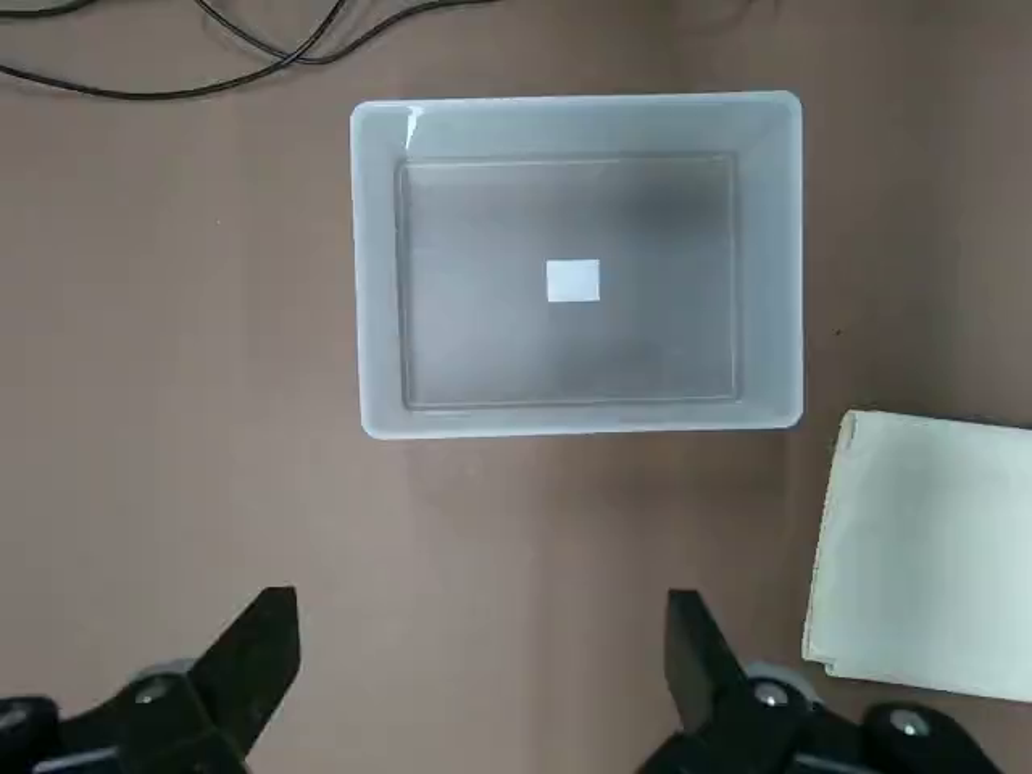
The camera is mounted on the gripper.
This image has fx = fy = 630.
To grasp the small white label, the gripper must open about 5 centimetres.
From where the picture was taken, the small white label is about 55 centimetres away.
